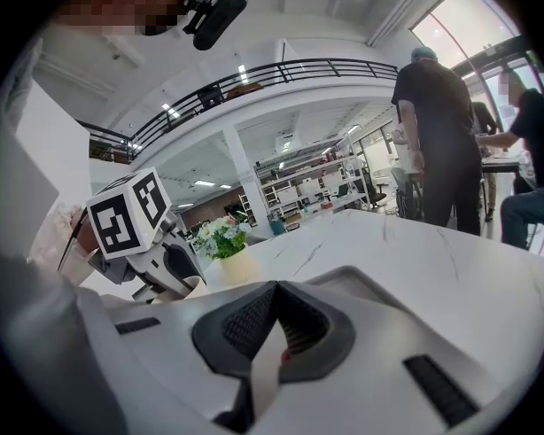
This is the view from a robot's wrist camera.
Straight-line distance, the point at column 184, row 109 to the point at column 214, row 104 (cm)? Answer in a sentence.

Going straight from the point at column 184, row 109 to the point at column 214, row 104 covers 77.2 centimeters.

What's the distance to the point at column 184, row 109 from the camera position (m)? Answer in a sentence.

The z-distance from the camera to the point at column 184, row 109 is 2.227 meters.

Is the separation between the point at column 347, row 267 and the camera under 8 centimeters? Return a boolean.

false

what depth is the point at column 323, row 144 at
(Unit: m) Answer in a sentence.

The point at column 323, row 144 has a depth from the camera of 2.282 meters.

